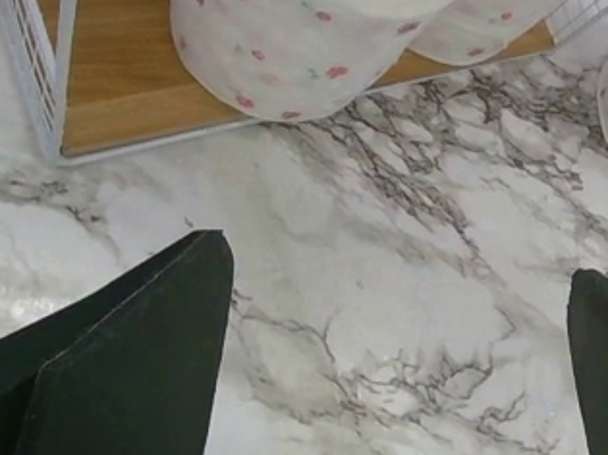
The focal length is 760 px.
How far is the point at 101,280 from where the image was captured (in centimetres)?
35.1

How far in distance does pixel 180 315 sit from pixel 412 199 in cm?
29.1

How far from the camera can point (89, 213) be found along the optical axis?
356 mm

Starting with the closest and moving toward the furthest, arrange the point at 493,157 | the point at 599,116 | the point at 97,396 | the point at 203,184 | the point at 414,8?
the point at 97,396 < the point at 414,8 < the point at 203,184 < the point at 493,157 < the point at 599,116

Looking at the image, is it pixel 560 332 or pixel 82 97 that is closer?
pixel 82 97

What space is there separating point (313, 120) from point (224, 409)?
0.151 meters

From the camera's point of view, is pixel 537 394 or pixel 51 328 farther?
pixel 537 394

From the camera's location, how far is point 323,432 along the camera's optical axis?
36.6 centimetres

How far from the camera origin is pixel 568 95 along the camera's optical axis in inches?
18.14

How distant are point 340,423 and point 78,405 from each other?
28.7 cm

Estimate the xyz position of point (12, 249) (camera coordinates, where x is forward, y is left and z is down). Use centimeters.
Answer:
(34.4, 12.2, 0.9)

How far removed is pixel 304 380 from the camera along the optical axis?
0.368 meters

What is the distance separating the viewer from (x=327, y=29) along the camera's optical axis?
0.294 meters

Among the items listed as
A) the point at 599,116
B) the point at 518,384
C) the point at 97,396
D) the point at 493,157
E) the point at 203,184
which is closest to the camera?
the point at 97,396

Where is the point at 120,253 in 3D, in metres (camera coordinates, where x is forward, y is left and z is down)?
(0.357, 0.081, 0.011)

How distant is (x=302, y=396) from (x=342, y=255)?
72 mm

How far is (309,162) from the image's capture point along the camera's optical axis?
0.395 metres

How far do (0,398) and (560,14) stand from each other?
1.521 feet

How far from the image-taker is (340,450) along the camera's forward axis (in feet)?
1.200

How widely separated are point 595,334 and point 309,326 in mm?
259

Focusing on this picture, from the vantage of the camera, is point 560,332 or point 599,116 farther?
point 599,116

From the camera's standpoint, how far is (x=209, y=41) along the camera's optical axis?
33.7cm

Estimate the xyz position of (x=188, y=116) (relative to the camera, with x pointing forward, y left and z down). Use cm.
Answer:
(36.8, 5.3, -5.3)
